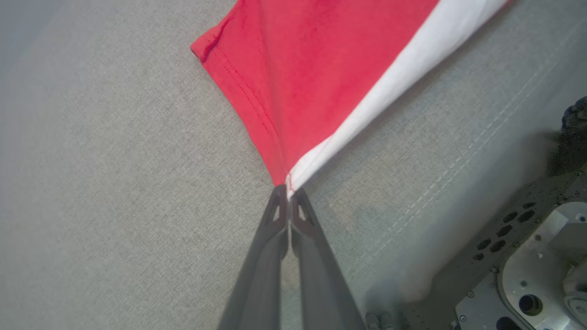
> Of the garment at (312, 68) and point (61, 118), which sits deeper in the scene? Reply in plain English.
It would be point (61, 118).
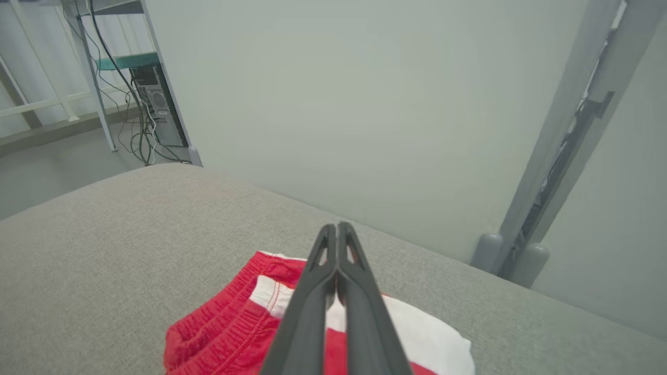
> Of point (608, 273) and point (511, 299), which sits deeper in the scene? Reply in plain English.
It would be point (608, 273).
